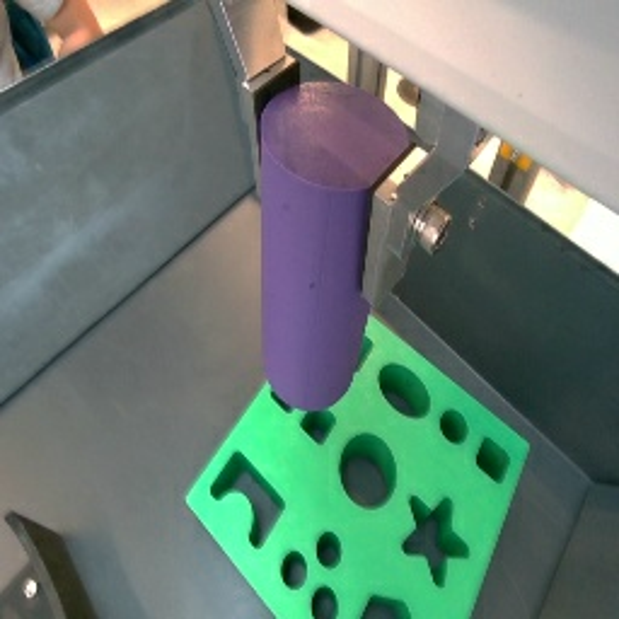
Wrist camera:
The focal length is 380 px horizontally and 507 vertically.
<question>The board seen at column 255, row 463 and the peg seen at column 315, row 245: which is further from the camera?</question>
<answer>The board</answer>
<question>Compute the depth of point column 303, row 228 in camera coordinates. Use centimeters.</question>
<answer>12.3 cm</answer>
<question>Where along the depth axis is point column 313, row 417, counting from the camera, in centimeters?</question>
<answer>39.7 cm</answer>
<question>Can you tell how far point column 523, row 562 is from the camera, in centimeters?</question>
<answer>36.2 cm</answer>
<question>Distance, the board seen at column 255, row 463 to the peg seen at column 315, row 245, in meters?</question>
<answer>0.267 m</answer>
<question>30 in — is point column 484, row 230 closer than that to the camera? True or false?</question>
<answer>True</answer>
